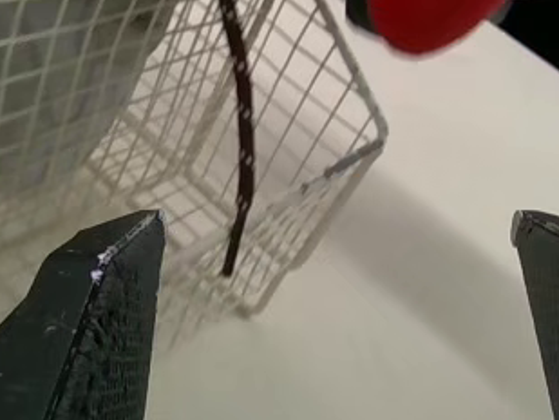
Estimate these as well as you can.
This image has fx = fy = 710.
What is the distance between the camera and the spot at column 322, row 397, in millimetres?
The distance between the lens and the spot at column 322, row 397 is 305 mm.
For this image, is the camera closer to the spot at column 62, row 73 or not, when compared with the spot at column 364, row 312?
Yep.
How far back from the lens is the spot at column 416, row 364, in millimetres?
From where the picture was taken, the spot at column 416, row 364 is about 340 mm away.
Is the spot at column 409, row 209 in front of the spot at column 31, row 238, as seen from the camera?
Nope.
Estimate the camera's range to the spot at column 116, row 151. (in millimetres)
In camera coordinates, the spot at column 116, row 151 has a depth of 337 mm.
